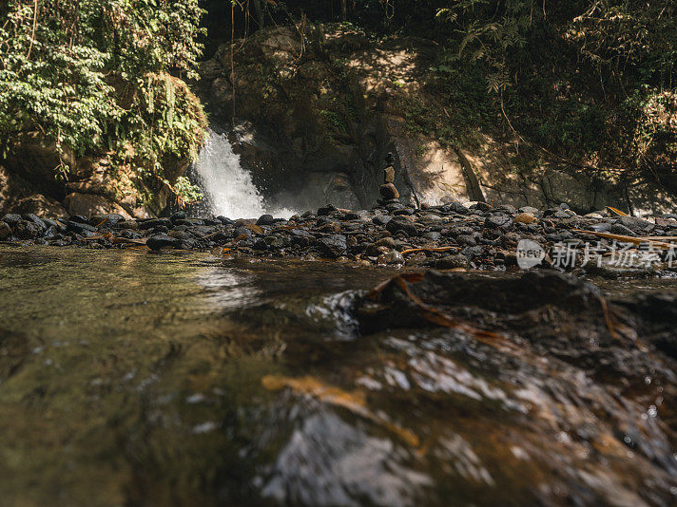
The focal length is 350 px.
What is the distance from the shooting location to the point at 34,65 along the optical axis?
20.7 ft

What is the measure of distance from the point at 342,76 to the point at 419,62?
2562 millimetres

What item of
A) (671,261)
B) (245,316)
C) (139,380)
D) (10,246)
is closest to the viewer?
(139,380)

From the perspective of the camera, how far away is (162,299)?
192cm

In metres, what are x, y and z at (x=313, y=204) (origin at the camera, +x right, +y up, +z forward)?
(-0.88, 1.75, 12.46)

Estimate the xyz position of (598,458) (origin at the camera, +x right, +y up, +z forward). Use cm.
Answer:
(65, -51, 86)

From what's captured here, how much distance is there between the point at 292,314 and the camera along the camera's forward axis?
161 centimetres

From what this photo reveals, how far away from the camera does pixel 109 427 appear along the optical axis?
79cm

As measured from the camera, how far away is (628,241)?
4167 millimetres

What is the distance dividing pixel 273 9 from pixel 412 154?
9.49m

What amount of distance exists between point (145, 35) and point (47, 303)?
8549 millimetres

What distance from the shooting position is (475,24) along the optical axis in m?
9.77

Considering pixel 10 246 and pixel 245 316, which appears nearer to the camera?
pixel 245 316

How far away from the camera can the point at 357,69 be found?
11.3 metres

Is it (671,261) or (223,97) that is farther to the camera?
(223,97)

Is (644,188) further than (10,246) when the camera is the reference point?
Yes

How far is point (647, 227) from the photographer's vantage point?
18.1 ft

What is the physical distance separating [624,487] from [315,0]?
18297 millimetres

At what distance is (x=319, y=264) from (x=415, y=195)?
5.87 meters

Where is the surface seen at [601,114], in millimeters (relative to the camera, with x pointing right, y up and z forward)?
(7156, 3790, 9291)

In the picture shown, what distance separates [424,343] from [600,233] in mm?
4485

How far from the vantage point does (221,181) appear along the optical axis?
39.7 feet

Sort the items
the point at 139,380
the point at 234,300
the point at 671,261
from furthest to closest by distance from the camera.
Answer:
1. the point at 671,261
2. the point at 234,300
3. the point at 139,380
